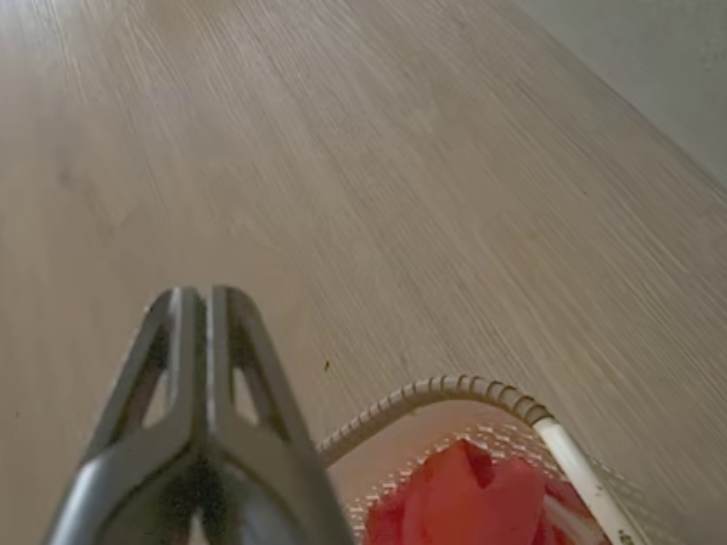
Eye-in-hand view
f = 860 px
Input: How far from point (x=359, y=219) is point (x=437, y=93)? Measure in inches. Digits only.
Output: 4.5
Input: Judging from the image, how far is point (x=179, y=48) from point (x=401, y=227)? Measure in inches. Digits only.
Output: 16.7
Input: Between point (x=596, y=364) and point (x=591, y=348), how far is it? Measure in inches. Digits only.
Output: 0.4
Input: I'd like the distance from the camera to point (x=359, y=219). Measure in inches. Digits only.
Output: 27.1
